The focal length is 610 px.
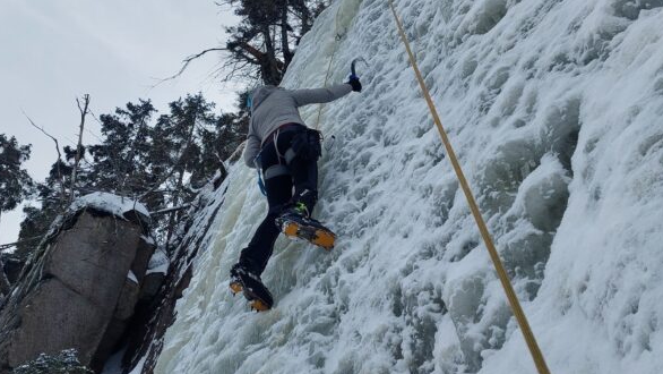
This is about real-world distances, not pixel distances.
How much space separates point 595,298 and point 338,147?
3.21 metres

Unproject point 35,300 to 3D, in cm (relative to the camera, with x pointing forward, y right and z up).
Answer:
(865, -436, -168)

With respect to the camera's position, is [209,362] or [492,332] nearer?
[492,332]

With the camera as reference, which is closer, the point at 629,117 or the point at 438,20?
the point at 629,117

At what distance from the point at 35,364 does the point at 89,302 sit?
204 centimetres

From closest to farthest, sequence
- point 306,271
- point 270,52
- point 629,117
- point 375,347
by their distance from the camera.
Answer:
point 629,117 → point 375,347 → point 306,271 → point 270,52

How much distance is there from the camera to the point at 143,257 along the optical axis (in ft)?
33.7

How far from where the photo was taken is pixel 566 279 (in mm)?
2273

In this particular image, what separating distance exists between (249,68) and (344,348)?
1219 cm

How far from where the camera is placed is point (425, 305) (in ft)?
9.71

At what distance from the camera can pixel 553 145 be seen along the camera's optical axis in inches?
109

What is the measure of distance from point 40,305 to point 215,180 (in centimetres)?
426

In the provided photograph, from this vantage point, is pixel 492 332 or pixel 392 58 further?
pixel 392 58

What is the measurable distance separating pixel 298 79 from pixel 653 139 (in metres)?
6.50

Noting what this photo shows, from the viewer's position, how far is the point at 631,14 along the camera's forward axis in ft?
9.29

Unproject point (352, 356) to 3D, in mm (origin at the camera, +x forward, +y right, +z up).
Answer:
(3183, 100, -863)

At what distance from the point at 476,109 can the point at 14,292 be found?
933cm

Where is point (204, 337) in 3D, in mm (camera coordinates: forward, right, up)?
(5106, -1079, -1263)

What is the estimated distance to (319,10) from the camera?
1464 centimetres

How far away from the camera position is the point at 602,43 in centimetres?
287

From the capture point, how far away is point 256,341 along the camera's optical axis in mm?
4147

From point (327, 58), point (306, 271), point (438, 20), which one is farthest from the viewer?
point (327, 58)

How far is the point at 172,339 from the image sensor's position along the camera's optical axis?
607 centimetres
